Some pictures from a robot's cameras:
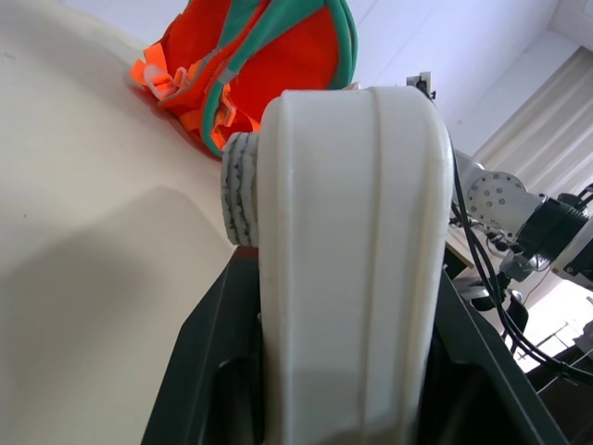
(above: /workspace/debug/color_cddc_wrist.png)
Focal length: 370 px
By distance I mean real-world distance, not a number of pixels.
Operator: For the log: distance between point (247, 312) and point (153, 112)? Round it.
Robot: 15 inches.
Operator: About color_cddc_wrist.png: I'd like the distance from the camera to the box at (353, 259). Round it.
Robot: 2 inches.
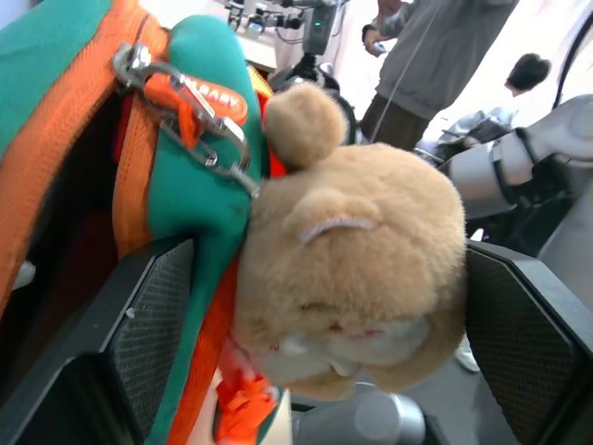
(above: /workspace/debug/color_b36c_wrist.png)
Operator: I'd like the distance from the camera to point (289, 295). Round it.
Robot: 4 inches.
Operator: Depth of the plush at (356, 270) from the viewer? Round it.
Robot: 3 inches.
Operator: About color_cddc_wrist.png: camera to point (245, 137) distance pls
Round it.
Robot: 3 inches.
